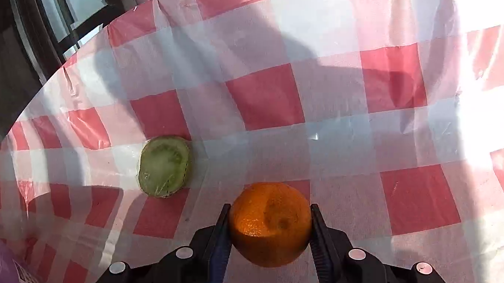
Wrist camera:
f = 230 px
- If the small orange located at (270,215) were slid straight toward the green fruit located at (165,160), would it move right or left across the image?
- Left.
- If a marble started at the green fruit located at (165,160) and rolled straight toward the left edge of the photo, would it cross the photo's centre line?
- No.
